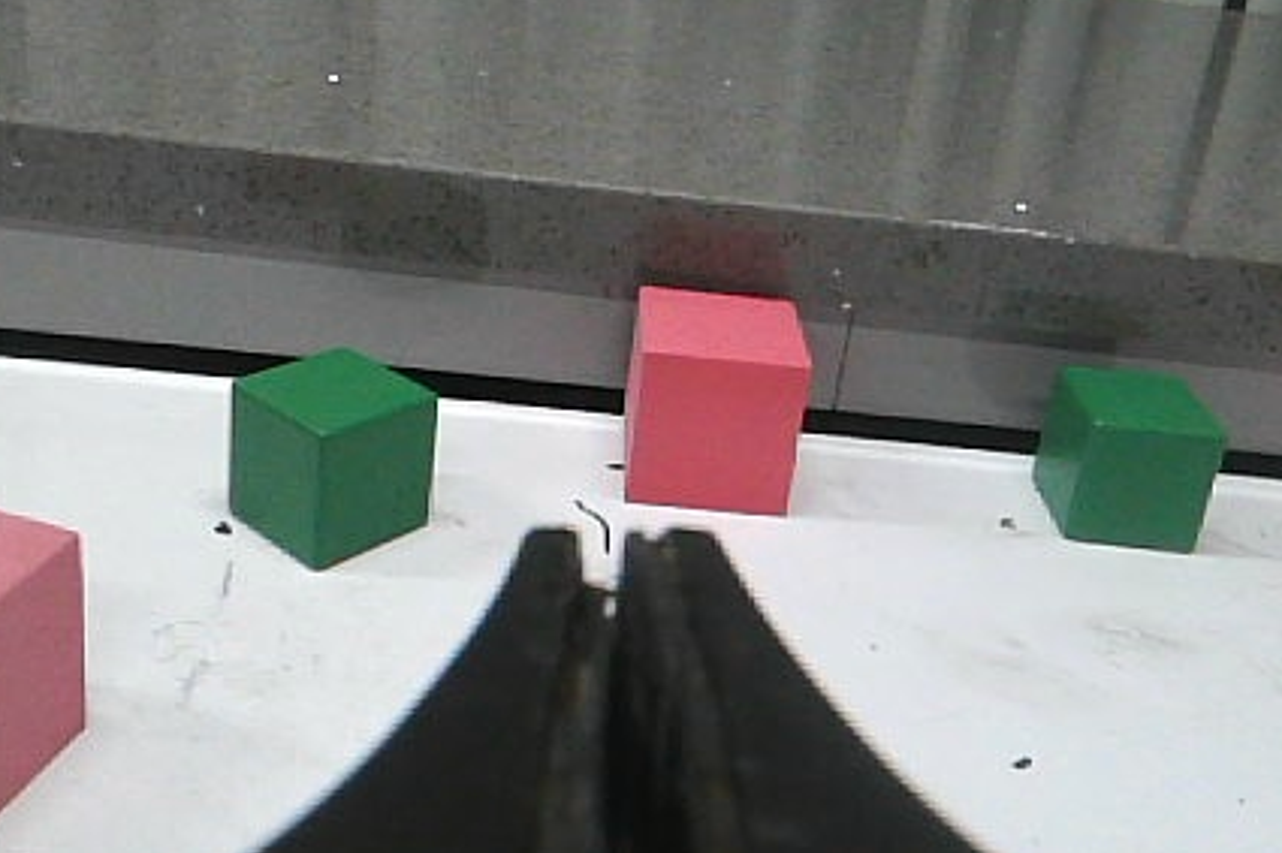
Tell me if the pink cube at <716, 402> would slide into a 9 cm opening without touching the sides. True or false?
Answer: true
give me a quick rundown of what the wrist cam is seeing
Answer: The black gripper jaws point into the scene from the bottom, over a white surface with some dark specks and scuffs. Several plain coloured blocks sit on the surface, some green and some pinkish red, with one cut off by the frame. Behind them is a dark strip and a grey speckled backdrop.
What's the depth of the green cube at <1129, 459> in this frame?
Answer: Looks like 52.8 cm.
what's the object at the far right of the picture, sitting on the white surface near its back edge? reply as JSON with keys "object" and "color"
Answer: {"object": "cube", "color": "green"}
